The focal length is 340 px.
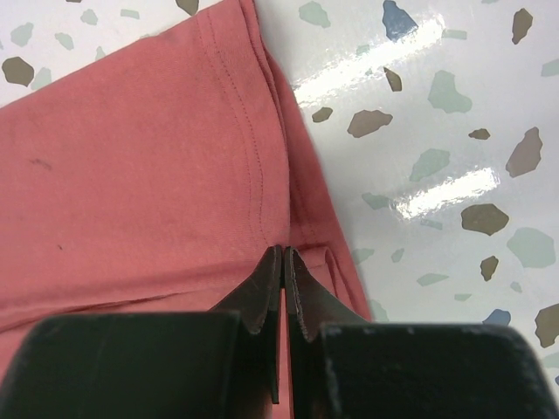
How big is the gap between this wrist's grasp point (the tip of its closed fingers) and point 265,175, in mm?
46

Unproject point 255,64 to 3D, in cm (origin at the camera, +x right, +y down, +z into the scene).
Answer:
(-1.4, -7.0, 15.9)

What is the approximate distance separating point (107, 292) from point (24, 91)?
0.130 m

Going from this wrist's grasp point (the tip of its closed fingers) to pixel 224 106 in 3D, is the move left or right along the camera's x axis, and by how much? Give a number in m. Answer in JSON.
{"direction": "left", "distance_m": 0.029}

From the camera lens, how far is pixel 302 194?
17.8 centimetres

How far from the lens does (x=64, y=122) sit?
189 mm

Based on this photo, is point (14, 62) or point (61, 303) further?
point (61, 303)

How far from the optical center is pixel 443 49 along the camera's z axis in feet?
0.493

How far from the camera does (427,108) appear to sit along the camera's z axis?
0.158m

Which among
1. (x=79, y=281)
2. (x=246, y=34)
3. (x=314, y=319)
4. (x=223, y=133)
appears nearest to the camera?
(x=314, y=319)

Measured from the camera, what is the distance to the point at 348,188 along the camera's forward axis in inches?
6.91

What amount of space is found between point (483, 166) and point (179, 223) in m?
0.160

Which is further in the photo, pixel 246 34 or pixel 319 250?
pixel 319 250

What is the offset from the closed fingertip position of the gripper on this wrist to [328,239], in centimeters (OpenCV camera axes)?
(2.4, -0.5, 3.2)

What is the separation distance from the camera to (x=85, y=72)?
17.7 centimetres

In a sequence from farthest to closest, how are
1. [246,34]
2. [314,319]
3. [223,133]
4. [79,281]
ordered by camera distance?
[79,281]
[223,133]
[246,34]
[314,319]

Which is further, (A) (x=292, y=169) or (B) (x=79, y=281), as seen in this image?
(B) (x=79, y=281)

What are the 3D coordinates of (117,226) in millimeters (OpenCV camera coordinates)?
(-101, 7, 204)

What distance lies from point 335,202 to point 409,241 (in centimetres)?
4.3

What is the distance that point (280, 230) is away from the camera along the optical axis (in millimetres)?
179

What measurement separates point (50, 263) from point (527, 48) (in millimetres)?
286

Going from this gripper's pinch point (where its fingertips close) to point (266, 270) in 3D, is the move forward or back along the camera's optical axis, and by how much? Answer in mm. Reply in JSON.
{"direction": "back", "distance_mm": 37}

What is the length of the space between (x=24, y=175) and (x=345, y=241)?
195mm

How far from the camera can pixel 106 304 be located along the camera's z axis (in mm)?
220

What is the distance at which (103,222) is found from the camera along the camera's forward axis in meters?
0.205

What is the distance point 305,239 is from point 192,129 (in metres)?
0.082

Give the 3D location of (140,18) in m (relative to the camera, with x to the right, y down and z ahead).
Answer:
(-0.075, -0.100, 0.174)
